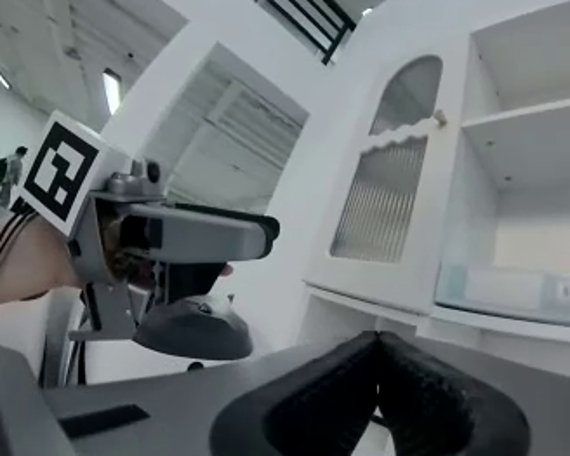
am i right that the point at [271, 145] is further from camera than the point at [407, 232]

yes

am i right that the point at [475, 289] is further from camera than the point at [261, 272]

no

am i right that the point at [435, 134] is further from camera than the point at [444, 335]

yes

Can you estimate how far the point at [435, 134] is from the point at [466, 155] in mm?

68 millimetres

So how far away from us is the point at [466, 155] in this picture in mm?

356 millimetres

